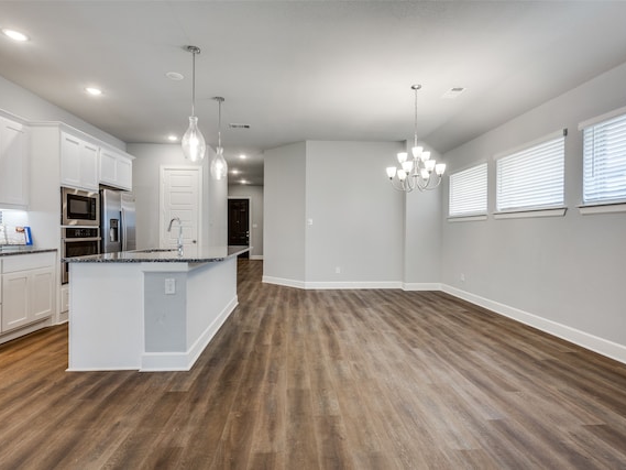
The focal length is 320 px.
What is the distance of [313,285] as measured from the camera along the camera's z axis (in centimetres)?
618

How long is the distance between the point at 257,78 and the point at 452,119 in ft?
9.73

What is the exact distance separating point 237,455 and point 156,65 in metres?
3.49

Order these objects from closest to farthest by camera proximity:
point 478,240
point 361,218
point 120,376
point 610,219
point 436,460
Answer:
point 436,460, point 120,376, point 610,219, point 478,240, point 361,218

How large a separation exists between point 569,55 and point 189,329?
159 inches

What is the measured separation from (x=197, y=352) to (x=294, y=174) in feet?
13.9

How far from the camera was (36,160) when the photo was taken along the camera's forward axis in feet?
12.4

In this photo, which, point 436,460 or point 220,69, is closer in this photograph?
point 436,460

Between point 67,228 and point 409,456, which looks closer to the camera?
point 409,456

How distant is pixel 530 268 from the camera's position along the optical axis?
3.92 meters

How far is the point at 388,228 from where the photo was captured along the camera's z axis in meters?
6.22

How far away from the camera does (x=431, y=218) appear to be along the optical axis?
19.9ft

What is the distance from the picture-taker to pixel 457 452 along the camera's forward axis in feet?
5.44

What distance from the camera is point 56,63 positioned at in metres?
3.26

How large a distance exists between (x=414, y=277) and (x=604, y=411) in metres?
4.03

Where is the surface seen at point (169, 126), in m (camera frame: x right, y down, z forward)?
(-2.29, -1.74, 5.20)

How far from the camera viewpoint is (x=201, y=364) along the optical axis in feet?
8.90

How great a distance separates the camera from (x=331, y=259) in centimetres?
624

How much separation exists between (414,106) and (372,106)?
0.56m

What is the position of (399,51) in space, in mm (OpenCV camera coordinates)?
(804, -1697, 2999)

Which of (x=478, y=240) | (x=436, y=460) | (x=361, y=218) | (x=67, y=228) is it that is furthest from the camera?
(x=361, y=218)

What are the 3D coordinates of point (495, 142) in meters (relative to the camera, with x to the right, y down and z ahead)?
(2.61, -1.32, 4.65)

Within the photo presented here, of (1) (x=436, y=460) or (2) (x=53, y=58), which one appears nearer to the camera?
(1) (x=436, y=460)
